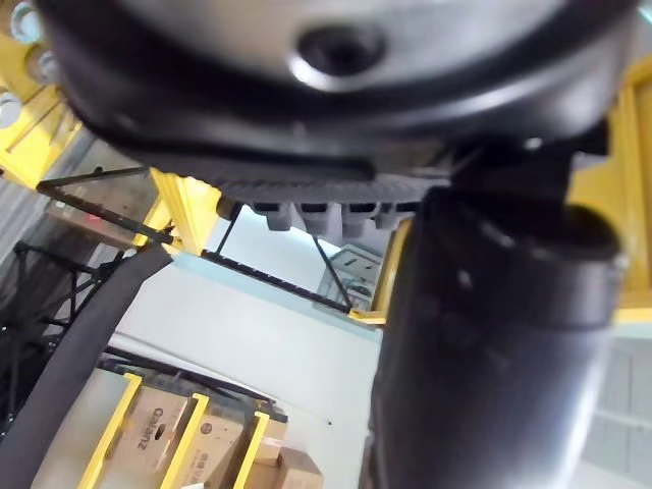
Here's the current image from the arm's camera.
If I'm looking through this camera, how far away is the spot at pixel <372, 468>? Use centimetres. About 6.7 centimeters
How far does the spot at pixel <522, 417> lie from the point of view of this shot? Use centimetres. About 4.9 centimeters
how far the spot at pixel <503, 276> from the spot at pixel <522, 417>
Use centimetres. About 2.3 centimeters
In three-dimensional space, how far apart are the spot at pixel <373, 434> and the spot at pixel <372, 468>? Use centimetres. About 0.6 centimeters
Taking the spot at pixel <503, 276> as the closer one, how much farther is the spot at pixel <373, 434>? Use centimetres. About 2.1 centimeters
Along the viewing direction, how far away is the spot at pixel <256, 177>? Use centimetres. About 6.1 centimeters
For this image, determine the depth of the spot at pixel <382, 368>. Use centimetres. About 6.9 centimeters
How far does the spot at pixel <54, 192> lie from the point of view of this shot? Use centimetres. About 89.3 centimeters
